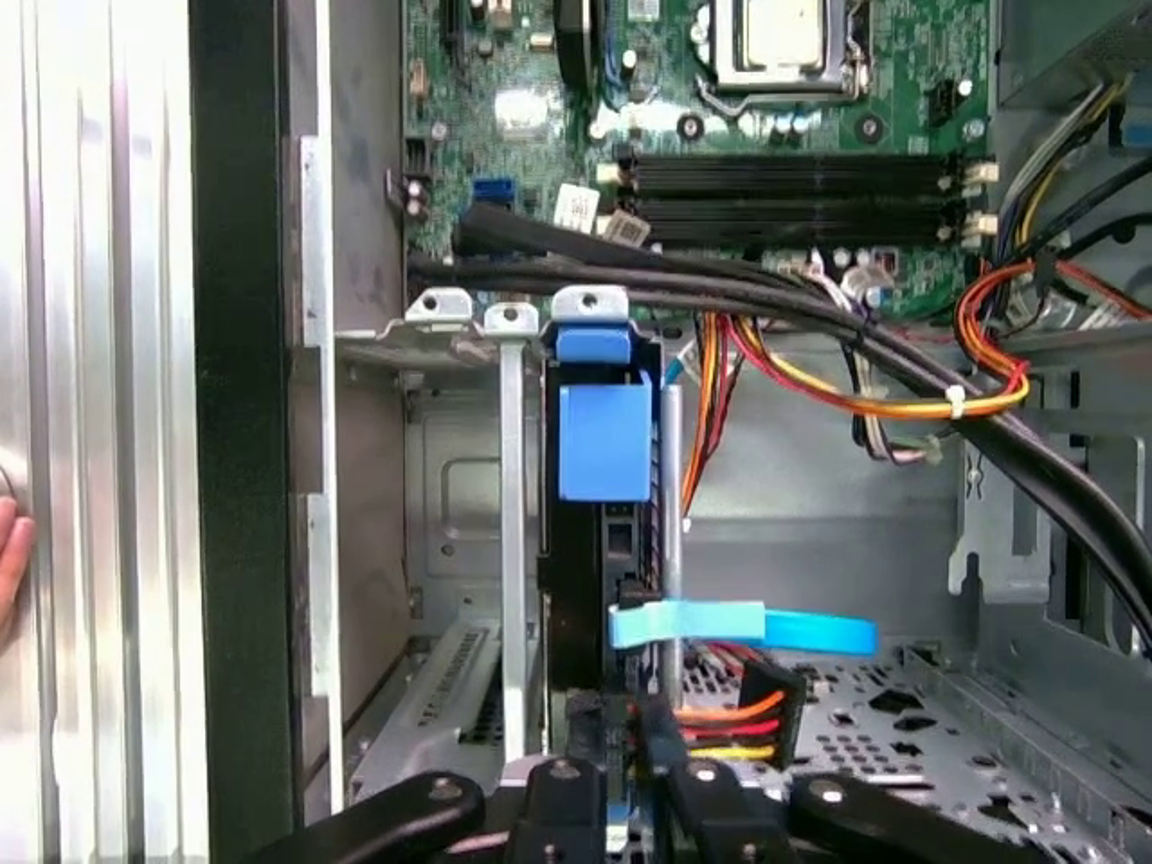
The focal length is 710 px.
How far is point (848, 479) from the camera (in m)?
0.320
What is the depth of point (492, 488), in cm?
31.9
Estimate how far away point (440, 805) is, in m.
0.097
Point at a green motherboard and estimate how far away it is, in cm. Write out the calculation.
Position in the image: (494, 112)
Opposite edges: (405, 128), (985, 128)
Size in the image = 985 - 405 = 580 px
True size ≈ 24.5 cm
Distance = focal length * true size / size in the image = 710 * 24.5 / 580 = 30.0 cm
